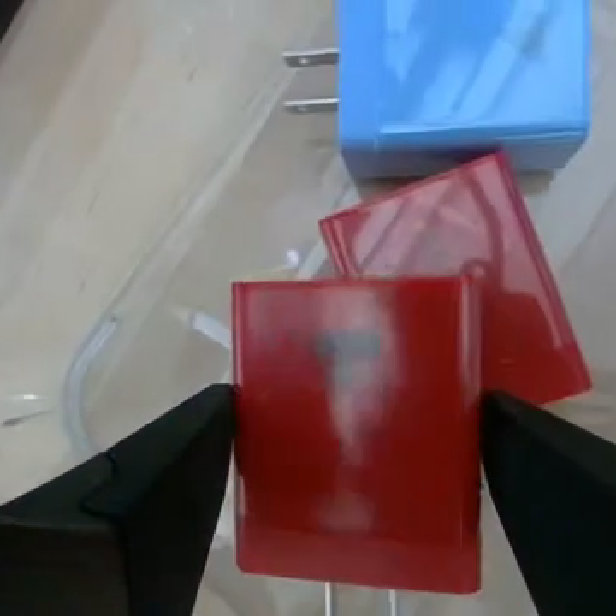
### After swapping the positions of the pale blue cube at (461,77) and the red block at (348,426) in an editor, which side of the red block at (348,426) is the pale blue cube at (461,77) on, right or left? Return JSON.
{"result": "left"}

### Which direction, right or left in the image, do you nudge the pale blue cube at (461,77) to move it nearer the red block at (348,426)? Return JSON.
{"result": "left"}

